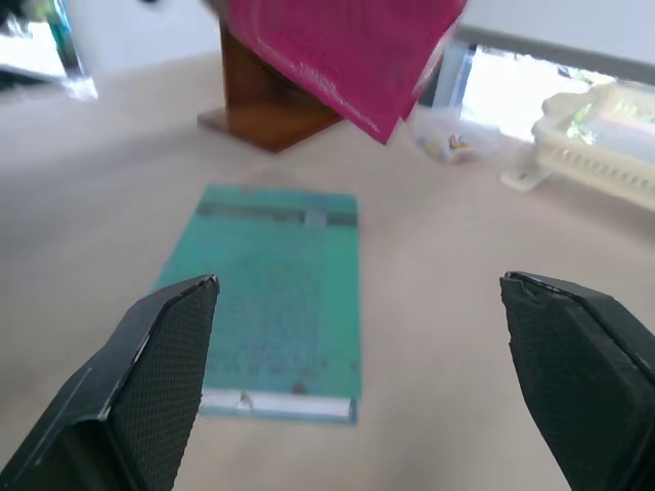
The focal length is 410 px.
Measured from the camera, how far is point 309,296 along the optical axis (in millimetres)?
344

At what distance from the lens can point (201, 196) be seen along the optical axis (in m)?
0.49

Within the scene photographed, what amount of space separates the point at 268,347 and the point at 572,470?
0.25 m

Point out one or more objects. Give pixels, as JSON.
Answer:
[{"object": "white plastic tray", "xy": [599, 142]}]

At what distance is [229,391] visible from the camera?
0.28 meters

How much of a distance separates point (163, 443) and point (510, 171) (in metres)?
0.59

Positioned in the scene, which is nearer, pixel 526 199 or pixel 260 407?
pixel 260 407

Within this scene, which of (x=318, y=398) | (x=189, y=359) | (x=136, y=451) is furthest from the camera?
(x=318, y=398)

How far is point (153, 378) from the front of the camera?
6.6 centimetres

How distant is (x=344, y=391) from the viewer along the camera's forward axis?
273 millimetres

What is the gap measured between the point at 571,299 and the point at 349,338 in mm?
240

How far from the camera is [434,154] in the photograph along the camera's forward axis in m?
0.58

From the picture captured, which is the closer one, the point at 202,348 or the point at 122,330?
the point at 122,330

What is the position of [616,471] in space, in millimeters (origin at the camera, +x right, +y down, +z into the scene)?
(44, 34, 61)

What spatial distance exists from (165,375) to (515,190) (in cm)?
54.9

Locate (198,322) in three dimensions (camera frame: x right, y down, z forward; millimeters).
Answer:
(-27, 16, 88)

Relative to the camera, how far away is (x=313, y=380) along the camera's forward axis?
28.1cm

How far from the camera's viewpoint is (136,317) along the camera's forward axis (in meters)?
0.07
